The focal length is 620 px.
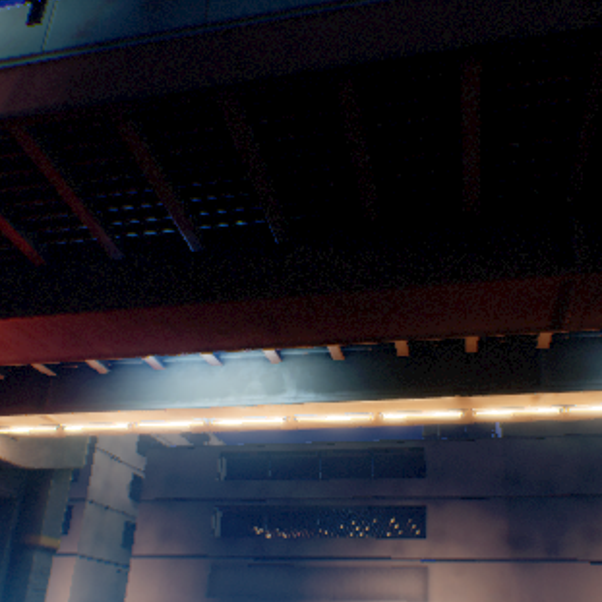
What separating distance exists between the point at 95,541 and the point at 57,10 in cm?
3013

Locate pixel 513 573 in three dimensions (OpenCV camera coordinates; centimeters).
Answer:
(996, 1274, 2674)

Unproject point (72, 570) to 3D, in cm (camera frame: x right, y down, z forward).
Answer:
(-1221, 1456, 3196)

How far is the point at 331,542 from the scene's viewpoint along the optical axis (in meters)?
29.6

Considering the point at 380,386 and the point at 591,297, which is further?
the point at 380,386

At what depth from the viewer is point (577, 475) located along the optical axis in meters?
28.3

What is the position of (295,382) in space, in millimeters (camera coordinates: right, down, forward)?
(-116, 2314, 16778)

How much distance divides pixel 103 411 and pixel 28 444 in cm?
508

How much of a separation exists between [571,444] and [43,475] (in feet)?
78.0

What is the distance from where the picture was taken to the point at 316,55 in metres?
9.40

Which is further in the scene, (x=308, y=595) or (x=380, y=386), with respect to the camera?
(x=308, y=595)

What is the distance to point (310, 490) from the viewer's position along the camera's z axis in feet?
102

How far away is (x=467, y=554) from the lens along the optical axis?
90.9 ft

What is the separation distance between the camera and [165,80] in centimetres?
995

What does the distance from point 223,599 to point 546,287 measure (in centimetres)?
2550

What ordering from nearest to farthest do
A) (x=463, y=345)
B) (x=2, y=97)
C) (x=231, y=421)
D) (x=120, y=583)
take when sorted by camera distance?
(x=2, y=97)
(x=463, y=345)
(x=231, y=421)
(x=120, y=583)

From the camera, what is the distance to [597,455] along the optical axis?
28.5 meters

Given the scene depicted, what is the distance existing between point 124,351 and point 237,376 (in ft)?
13.1

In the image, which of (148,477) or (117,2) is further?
(148,477)

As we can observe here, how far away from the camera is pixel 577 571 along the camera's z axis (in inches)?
1029

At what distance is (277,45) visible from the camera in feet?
31.8

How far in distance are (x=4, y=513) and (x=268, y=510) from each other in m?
14.2

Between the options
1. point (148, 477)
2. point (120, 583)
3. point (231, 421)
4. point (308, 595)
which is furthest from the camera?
point (120, 583)
